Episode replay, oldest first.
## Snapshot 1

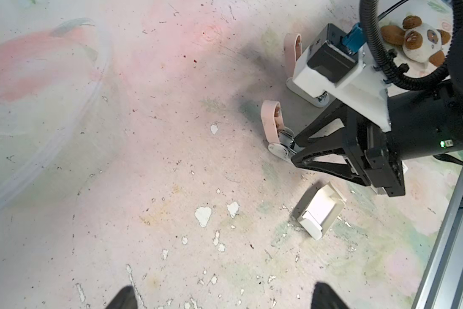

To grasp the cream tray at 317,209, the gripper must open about 0.038 meters.
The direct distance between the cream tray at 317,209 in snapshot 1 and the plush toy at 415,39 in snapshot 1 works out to 0.323 meters.
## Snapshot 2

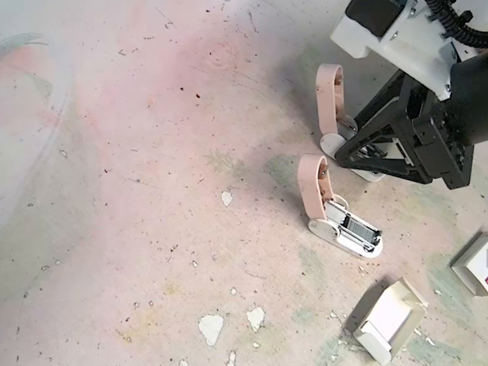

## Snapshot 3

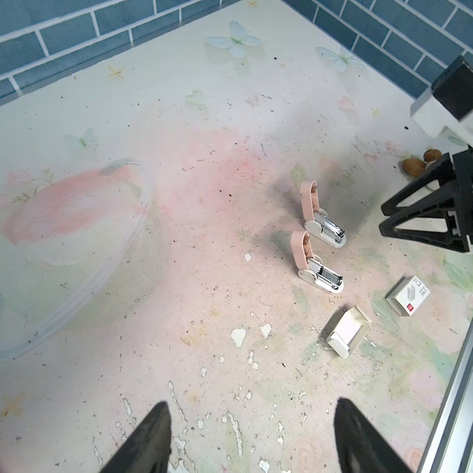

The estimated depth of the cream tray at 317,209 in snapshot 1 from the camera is 0.343 meters.
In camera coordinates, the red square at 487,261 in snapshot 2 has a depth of 0.368 meters.
